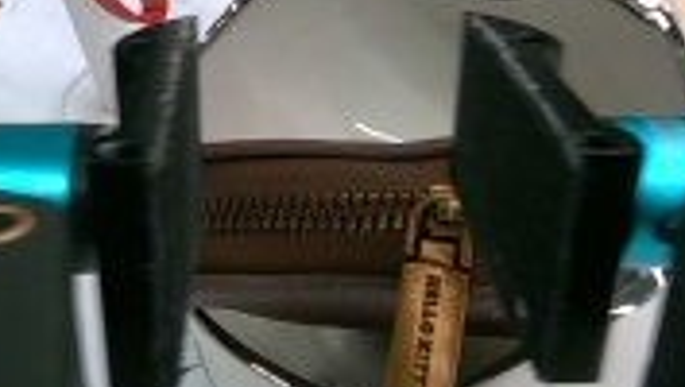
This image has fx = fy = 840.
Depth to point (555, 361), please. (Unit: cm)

Close to 9.2 centimetres.

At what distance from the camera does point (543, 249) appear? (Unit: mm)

Depth: 90 millimetres.

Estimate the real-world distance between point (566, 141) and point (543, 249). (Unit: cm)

~1.2 centimetres

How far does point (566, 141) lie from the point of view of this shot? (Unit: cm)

8.4 centimetres or so.

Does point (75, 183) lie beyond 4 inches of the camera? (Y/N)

N.

